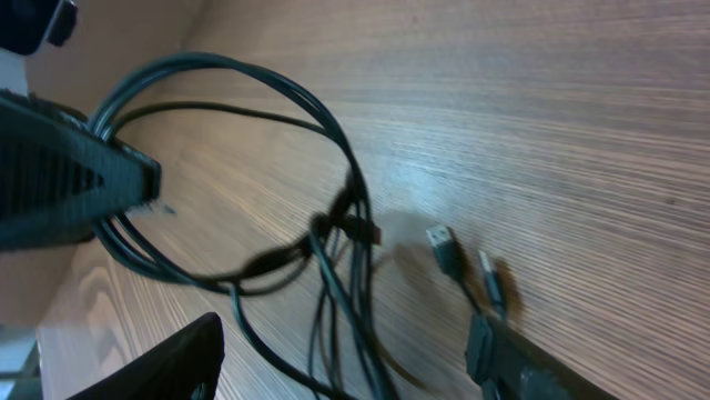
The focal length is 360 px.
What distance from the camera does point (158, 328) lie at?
0.402m

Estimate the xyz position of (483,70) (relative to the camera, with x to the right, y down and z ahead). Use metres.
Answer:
(0.092, -0.090, 0.250)

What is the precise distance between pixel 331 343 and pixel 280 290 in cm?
7.2

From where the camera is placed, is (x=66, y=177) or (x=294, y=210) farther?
(x=294, y=210)

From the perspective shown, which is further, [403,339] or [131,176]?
[403,339]

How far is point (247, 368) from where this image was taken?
0.293 metres

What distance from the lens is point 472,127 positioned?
24.0cm

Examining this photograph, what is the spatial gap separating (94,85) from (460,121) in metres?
0.673

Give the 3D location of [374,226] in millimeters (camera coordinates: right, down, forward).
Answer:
(17, 20, 261)

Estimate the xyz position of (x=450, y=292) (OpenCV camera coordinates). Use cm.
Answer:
(5.9, 5.5, 21.2)

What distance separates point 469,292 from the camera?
0.204m

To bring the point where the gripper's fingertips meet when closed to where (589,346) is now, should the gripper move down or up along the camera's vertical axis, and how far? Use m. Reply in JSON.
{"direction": "down", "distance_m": 0.032}

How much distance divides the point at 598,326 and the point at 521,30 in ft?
0.619

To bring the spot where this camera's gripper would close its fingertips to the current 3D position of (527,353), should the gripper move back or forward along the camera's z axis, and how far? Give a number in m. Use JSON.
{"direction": "back", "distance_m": 0.025}

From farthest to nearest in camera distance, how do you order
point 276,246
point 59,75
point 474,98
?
1. point 59,75
2. point 276,246
3. point 474,98

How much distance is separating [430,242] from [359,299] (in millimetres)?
65

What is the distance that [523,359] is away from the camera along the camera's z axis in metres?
0.070

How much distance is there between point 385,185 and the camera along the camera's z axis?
269mm

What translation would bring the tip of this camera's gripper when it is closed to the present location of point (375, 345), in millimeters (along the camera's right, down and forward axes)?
(16, 58, 135)

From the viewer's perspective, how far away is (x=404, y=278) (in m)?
0.233

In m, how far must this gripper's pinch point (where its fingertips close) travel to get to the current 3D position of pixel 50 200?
0.120

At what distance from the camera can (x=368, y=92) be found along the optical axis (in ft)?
1.037

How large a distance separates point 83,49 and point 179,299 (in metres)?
0.501

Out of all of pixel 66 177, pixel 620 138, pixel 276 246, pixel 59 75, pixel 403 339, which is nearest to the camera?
pixel 66 177

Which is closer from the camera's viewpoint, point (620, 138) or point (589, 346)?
point (589, 346)

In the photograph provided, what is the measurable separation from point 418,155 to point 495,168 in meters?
0.058

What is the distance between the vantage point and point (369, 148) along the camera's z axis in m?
0.292
